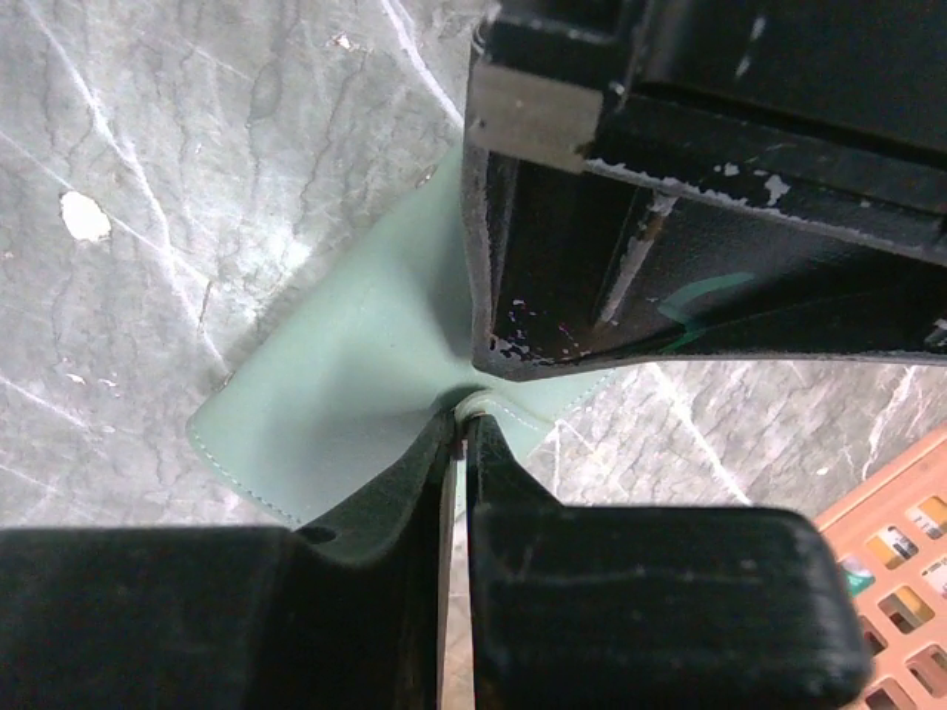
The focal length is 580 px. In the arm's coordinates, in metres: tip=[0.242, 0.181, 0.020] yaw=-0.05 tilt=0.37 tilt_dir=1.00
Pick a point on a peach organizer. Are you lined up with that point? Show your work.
Peach organizer: pixel (885, 531)
Spot straight below the gripper: (463, 383)
Gap right in the picture ≈ 0.180 m
Gap up in the picture ≈ -0.100 m
Picture right, in the arm's axes = (cos(yaw), sin(yaw)) = (cos(-0.05), sin(-0.05)) = (0.999, -0.050)
Picture up, in the arm's axes = (-sin(yaw), cos(yaw)) = (0.050, 0.999)
Move = gap right × picture right + gap up × picture up = 0.180 × (0.999, -0.050) + (-0.100) × (0.050, 0.999) = (0.175, -0.109) m
Goal = tip + move = (0.242, 0.181) + (0.175, -0.109) = (0.417, 0.072) m
Distance to move = √(0.175² + (-0.109)²) = 0.206 m
Lined up (within 0.02 m)? 0.206 ≥ 0.02, so no
